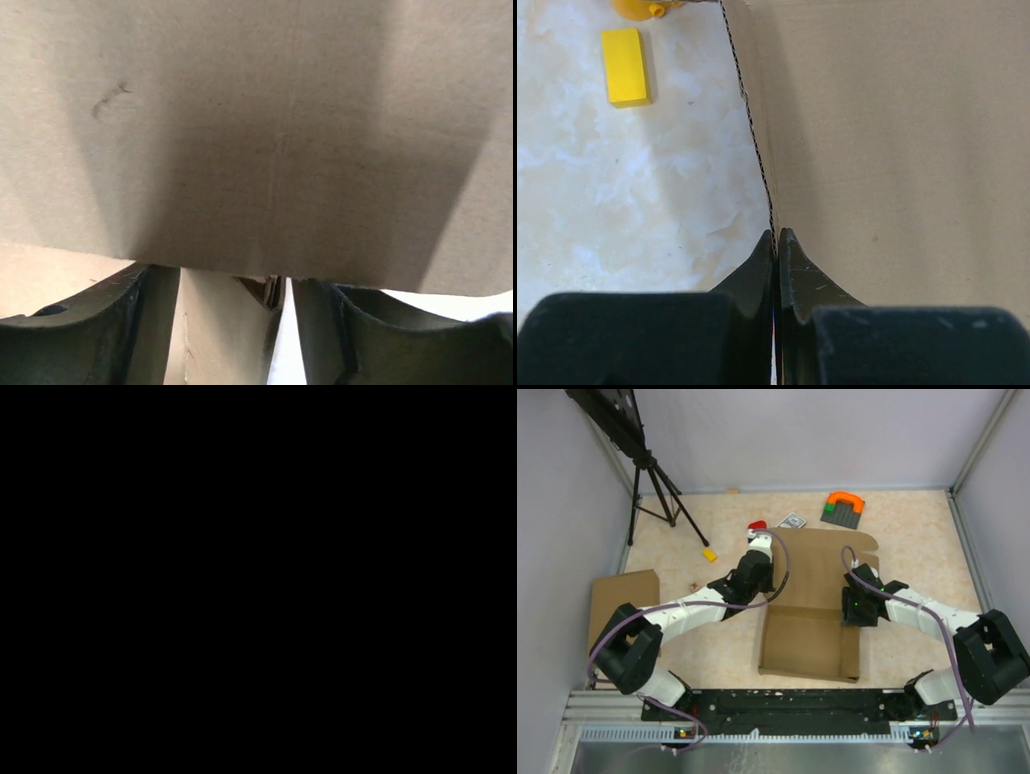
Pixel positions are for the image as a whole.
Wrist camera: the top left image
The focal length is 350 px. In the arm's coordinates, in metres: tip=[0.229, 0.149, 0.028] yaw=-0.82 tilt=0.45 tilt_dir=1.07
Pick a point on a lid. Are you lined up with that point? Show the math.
Lid: at (240, 120)
Going straight down, the gripper lands at: (235, 242)
Offset right in the picture ≈ 0.009 m
Offset up in the picture ≈ 0.064 m
Picture right, in the arm's axes = (cos(yaw), sin(yaw)) = (cos(-0.82), sin(-0.82)) = (0.682, -0.731)
Picture up, in the arm's axes = (-sin(yaw), cos(yaw)) = (0.731, 0.682)
Move = offset right · picture right + offset up · picture up = 0.009 · (0.682, -0.731) + 0.064 · (0.731, 0.682) = (0.053, 0.037) m
Target = tip + move = (0.229, 0.149) + (0.053, 0.037) = (0.282, 0.186) m
Distance to move = √(0.053² + 0.037²) = 0.065 m
Lined up (within 0.02 m)? 0.065 ≥ 0.02, so no
